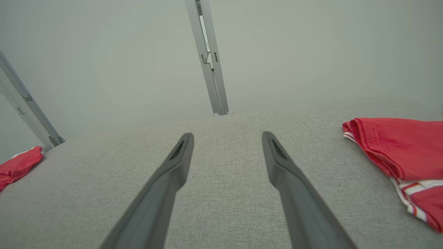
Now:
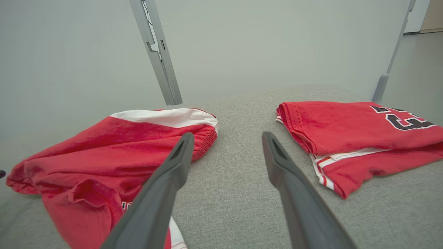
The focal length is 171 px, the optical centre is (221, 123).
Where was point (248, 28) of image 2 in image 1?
[302, 39]
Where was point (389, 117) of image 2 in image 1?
out of view
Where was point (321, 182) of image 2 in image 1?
[410, 211]
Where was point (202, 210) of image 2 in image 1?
[274, 226]
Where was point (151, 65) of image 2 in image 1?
[203, 76]
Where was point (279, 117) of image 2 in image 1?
[347, 134]
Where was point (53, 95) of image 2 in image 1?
[117, 101]
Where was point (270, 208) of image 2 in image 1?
[351, 234]
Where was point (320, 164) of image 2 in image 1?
[407, 191]
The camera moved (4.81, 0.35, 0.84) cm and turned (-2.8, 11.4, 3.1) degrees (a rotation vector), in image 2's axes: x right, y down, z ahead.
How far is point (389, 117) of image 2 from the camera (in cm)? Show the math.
In image 1: out of view, so can't triangulate
Depth by eye ≈ 25.9 cm
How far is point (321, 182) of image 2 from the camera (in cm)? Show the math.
In image 1: (410, 211)
Lens distortion: too large to triangulate
Depth by eye ≈ 20.1 cm
